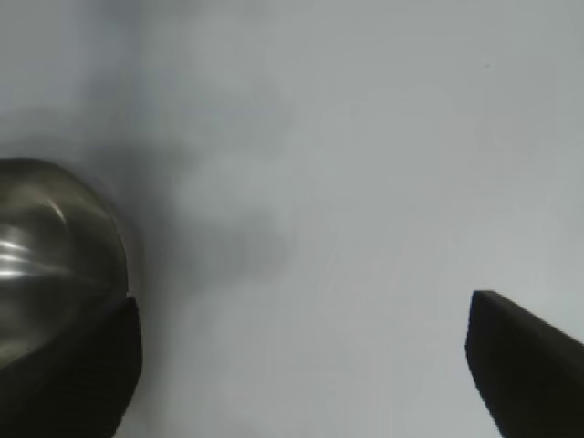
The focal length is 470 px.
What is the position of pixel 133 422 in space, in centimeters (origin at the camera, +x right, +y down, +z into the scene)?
(-14.5, 19.2, 42.4)

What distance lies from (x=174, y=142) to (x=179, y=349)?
0.196 meters

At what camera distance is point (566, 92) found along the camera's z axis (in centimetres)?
41.0

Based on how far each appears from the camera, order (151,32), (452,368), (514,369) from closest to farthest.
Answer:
(514,369) → (452,368) → (151,32)

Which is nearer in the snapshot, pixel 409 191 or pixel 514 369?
pixel 514 369

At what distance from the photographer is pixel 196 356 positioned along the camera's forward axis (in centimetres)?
42.5

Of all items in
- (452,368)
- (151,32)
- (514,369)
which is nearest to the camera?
(514,369)

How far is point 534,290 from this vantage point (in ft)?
1.293

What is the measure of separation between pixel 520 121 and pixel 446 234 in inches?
4.62

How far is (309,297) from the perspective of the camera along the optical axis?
0.420 metres

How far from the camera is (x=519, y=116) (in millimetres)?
413

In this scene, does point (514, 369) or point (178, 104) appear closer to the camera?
point (514, 369)

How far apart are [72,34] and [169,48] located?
9.7 cm

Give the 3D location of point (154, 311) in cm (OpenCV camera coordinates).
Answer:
(-13.0, 9.6, 43.7)

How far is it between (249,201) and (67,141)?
188 mm

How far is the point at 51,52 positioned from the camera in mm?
465

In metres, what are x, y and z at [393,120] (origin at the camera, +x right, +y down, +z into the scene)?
(0.090, -0.081, 0.430)

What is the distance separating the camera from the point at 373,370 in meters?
0.404

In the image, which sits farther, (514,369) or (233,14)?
(233,14)

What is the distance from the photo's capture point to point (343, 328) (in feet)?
1.353

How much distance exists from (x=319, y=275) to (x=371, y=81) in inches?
7.31

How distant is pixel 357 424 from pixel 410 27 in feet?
1.171

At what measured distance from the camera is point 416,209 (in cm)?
41.7
